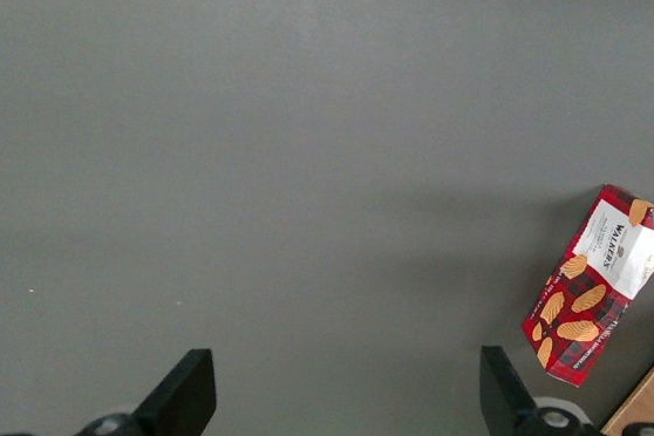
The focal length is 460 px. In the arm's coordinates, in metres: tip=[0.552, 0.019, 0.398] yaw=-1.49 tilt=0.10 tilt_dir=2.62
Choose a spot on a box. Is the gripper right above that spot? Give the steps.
Box: pixel (625, 236)
Going straight down, the gripper lands at: (383, 168)
Offset right in the picture ≈ 0.257 m
Offset up in the picture ≈ -0.059 m
Picture right, in the arm's axes = (cos(yaw), sin(yaw)) = (cos(-1.49), sin(-1.49)) = (0.081, -0.997)
Picture up, in the arm's axes = (-sin(yaw), cos(yaw)) = (0.997, 0.081)
Move = offset right × picture right + offset up × picture up = 0.257 × (0.081, -0.997) + (-0.059) × (0.997, 0.081) = (-0.038, -0.261) m
Goal = tip + move = (0.552, 0.019) + (-0.038, -0.261) = (0.514, -0.242) m
Length of the move = √((-0.038)² + (-0.261)²) = 0.264 m
Lined up (within 0.02 m)? 0.264 ≥ 0.02, so no
